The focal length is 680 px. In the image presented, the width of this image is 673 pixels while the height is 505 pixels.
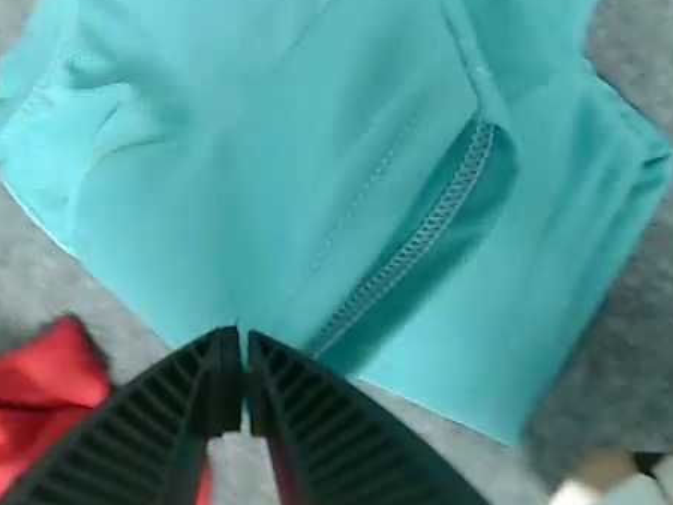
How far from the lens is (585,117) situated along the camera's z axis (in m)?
0.21

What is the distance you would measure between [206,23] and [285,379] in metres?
0.15

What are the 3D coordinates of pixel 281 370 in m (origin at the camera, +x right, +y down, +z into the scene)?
(-0.010, 0.021, 0.119)

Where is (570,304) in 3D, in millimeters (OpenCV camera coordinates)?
(73, 16, 221)

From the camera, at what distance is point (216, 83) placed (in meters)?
0.23

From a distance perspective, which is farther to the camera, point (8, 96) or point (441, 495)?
point (8, 96)

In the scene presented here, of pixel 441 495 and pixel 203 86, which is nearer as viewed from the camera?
pixel 441 495

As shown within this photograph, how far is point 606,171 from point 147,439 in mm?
169

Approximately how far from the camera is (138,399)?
0.347ft

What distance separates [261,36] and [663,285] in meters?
0.15

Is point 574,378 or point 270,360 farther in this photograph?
point 574,378

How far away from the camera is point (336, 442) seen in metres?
0.10

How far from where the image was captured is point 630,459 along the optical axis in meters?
0.25

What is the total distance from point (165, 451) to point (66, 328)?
196 millimetres

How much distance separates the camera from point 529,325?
0.22m

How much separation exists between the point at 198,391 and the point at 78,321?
0.18 m

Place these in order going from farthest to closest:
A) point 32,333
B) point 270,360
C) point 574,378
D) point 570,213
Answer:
point 32,333 → point 574,378 → point 570,213 → point 270,360

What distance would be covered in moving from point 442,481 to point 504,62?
15.2 centimetres

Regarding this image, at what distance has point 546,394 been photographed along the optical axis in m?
0.24

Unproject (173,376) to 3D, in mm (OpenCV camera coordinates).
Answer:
(-28, 21, 115)

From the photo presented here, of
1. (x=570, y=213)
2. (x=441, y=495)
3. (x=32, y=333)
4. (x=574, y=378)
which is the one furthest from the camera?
(x=32, y=333)

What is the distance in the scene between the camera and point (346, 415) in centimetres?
10.5

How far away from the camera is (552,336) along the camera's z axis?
22.3 centimetres
